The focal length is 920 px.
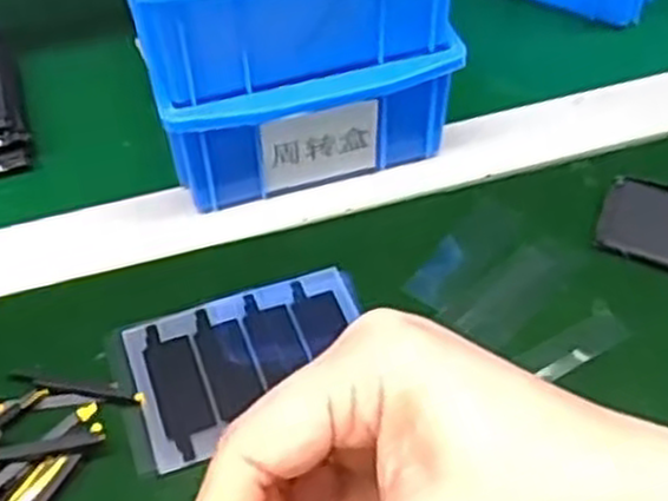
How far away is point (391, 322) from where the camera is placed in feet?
0.704

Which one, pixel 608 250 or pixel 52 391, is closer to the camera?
pixel 52 391

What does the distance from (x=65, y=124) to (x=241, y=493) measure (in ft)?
1.032

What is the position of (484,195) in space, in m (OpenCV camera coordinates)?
(0.071, -0.026, 0.434)

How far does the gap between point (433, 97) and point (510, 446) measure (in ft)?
0.781

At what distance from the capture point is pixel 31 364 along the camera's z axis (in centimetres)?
37.5

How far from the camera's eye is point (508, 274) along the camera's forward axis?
0.404 metres

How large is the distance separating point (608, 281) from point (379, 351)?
0.218m

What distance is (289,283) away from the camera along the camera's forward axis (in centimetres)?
39.8

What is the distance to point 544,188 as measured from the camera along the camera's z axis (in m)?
0.439

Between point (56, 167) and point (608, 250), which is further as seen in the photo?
point (56, 167)

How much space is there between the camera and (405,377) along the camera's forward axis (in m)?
0.206

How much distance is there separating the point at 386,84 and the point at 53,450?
0.653 feet

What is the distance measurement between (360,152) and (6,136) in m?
0.169

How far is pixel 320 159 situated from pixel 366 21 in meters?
0.074

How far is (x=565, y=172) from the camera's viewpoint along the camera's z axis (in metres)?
0.448

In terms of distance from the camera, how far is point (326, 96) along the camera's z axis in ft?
1.270

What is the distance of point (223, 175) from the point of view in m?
0.407

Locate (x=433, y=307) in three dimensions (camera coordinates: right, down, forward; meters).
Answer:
(0.043, 0.024, 0.393)

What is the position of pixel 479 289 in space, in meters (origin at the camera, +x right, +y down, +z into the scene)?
(0.064, 0.017, 0.399)

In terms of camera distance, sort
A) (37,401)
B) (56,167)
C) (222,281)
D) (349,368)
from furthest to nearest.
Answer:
1. (56,167)
2. (222,281)
3. (37,401)
4. (349,368)

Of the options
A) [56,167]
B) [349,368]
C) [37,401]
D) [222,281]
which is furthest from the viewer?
[56,167]

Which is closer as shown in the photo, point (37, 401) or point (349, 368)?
point (349, 368)
